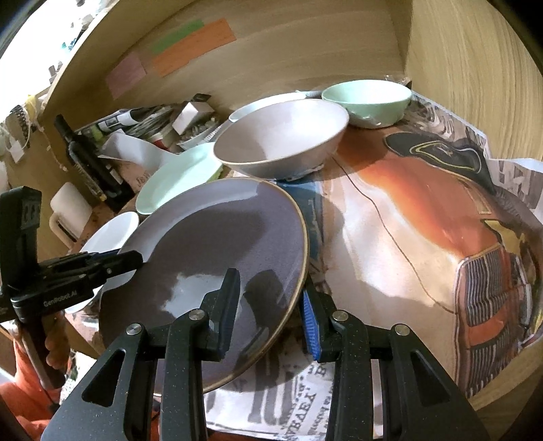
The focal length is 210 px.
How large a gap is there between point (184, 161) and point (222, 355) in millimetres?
388

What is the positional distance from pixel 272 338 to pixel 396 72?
480 millimetres

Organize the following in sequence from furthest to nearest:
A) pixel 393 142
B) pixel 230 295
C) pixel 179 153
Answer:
1. pixel 179 153
2. pixel 393 142
3. pixel 230 295

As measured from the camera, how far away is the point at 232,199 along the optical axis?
195 millimetres

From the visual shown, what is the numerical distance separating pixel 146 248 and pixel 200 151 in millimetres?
247

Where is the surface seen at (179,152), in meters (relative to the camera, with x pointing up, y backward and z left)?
(0.160, -0.415, 0.189)

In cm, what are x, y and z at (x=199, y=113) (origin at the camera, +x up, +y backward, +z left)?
(22.8, -37.0, 13.4)

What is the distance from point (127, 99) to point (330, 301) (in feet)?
2.095

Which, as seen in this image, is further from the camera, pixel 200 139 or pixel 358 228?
pixel 200 139

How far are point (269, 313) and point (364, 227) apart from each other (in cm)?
9.0

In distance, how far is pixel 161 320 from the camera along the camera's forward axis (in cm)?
14.0

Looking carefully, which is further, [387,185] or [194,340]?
[387,185]

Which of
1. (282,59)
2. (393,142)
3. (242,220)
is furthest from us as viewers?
(282,59)

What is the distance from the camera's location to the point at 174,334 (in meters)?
0.065

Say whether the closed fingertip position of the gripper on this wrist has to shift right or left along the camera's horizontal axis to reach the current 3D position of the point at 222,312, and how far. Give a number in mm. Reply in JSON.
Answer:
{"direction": "left", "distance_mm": 19}

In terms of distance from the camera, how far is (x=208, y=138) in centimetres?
38.2

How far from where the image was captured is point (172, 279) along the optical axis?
17.2 centimetres

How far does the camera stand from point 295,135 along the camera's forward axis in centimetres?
26.6

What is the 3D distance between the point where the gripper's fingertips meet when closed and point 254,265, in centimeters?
1.7

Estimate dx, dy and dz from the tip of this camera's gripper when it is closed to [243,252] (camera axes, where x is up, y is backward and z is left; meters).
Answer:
(0.016, -0.027, 0.018)

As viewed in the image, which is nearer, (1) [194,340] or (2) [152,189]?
(1) [194,340]

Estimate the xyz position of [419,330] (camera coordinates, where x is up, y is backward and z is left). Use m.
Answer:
(-0.060, -0.083, -0.087)

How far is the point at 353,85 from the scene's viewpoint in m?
0.290

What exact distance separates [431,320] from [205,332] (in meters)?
0.121

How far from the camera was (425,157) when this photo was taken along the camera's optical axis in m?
0.170

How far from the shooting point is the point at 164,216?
21.4cm

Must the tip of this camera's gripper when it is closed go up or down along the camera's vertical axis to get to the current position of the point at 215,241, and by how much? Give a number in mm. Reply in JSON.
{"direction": "up", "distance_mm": 23}
